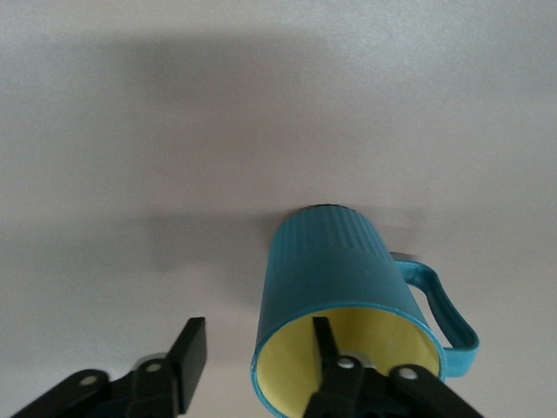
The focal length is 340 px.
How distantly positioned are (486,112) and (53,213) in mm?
274

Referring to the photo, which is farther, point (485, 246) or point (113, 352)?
point (113, 352)

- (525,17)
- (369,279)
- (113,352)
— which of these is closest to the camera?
(369,279)

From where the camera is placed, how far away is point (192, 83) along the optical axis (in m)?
0.18

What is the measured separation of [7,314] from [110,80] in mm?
210

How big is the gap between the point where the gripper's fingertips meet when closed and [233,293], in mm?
86

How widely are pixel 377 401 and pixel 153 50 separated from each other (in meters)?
0.19

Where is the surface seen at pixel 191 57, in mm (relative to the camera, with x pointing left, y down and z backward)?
(47, -81, -178)

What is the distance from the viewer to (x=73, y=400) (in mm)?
97

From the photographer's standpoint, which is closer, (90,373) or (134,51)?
(90,373)

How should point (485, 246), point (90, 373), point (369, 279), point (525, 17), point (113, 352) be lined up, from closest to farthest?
1. point (90, 373)
2. point (369, 279)
3. point (525, 17)
4. point (485, 246)
5. point (113, 352)

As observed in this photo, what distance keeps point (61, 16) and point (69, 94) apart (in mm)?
39

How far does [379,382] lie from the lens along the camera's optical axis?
0.362 feet

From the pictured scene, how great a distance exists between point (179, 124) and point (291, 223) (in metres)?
0.09

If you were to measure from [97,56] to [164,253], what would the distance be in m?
0.13

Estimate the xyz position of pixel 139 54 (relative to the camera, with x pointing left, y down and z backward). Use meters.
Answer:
(0.075, -0.083, -0.178)

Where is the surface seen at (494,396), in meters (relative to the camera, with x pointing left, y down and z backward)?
(-0.186, 0.162, -0.290)

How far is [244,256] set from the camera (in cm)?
23.2

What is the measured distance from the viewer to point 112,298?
252 millimetres

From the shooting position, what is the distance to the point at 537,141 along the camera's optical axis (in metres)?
0.19

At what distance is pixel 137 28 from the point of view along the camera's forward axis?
0.17m

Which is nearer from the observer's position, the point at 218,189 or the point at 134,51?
the point at 134,51

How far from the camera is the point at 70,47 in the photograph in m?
0.18

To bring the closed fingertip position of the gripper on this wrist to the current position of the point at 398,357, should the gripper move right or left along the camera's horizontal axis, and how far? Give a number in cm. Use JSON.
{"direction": "right", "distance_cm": 6.9}

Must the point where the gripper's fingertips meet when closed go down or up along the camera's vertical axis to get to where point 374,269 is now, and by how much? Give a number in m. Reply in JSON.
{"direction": "up", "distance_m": 0.033}

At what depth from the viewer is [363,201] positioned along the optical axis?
21.2cm

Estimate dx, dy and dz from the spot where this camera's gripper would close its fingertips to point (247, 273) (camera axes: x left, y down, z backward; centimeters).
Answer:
(1.3, -1.5, -7.5)
